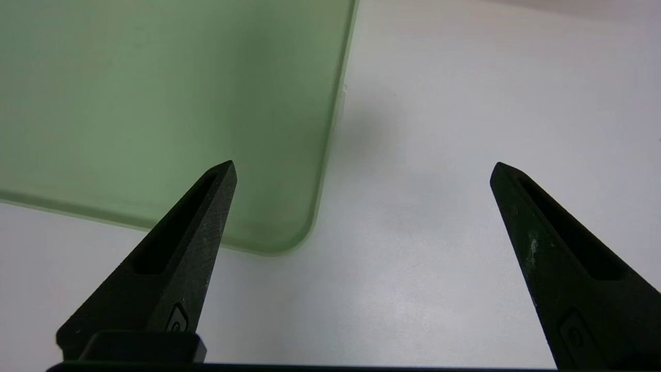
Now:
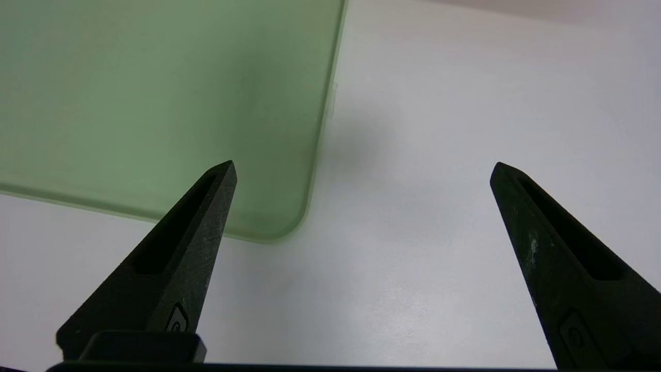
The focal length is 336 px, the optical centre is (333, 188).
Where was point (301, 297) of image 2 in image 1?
[309, 308]
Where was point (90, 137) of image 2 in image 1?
[85, 140]
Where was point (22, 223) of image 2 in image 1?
[19, 230]
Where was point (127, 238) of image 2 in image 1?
[127, 247]
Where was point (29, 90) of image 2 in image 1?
[18, 89]
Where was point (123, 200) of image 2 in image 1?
[122, 207]
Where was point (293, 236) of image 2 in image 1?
[300, 246]
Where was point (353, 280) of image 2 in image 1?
[362, 292]
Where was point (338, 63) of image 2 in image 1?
[348, 62]
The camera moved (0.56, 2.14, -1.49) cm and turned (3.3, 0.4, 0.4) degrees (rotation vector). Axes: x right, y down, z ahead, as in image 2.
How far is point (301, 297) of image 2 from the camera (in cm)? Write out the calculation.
Same point in image 1: (309, 308)
Lens distortion: small
Corrected for the turn = (309, 308) rotated by (-3.3, -0.4, -0.4) degrees = (307, 331)
Shift in y = 331 - 297 = 34 px
Pixels from centre = 331 - 188 = 143 px
Depth = (focal length · move down - pixels from centre · move ahead) / shift = (336 · 2.14 - 143 · (-1.49)) / 34 = (719.04 - (-213.07)) / 34 = 932.11 / 34 = 27.4 cm
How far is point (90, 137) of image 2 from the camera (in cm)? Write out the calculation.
Same point in image 1: (85, 140)
Lens distortion: small
Corrected for the turn = (85, 140) rotated by (-3.3, -0.4, -0.4) degrees = (83, 161)
Shift in y = 161 - 137 = 24 px
Pixels from centre = 161 - 188 = -27 px
Depth = (focal length · move down - pixels from centre · move ahead) / shift = (336 · 2.14 - (-27) · (-1.49)) / 24 = (719.04 - 40.23) / 24 = 678.81 / 24 = 28.3 cm
